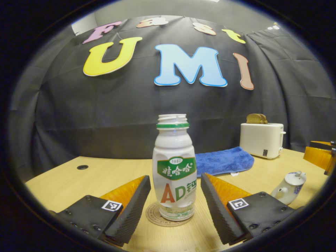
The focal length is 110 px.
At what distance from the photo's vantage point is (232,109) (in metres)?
0.481

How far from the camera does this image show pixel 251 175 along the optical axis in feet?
0.756

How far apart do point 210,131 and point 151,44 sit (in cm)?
57.1

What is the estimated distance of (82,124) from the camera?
1.509 ft

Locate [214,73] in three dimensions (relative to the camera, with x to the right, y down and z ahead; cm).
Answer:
(21.4, -28.1, 44.0)

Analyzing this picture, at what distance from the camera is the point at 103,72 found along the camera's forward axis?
0.431 meters

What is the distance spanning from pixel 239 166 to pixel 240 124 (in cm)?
29.6

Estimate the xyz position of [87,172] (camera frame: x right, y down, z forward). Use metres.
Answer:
(-0.299, 0.192, 0.300)

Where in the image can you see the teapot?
(289, 187)

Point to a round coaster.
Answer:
(154, 214)

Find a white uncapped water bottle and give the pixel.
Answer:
(175, 171)

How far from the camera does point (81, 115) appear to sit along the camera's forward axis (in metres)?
0.453

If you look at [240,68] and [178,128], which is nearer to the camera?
[178,128]

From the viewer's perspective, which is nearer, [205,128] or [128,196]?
[128,196]

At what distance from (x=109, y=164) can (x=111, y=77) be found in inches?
17.33

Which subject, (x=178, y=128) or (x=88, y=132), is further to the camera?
(x=88, y=132)

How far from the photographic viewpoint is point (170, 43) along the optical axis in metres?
0.411

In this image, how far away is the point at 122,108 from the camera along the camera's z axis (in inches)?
17.96

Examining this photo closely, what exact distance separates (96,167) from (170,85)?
0.490 metres

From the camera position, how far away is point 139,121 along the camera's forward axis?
18.44 inches
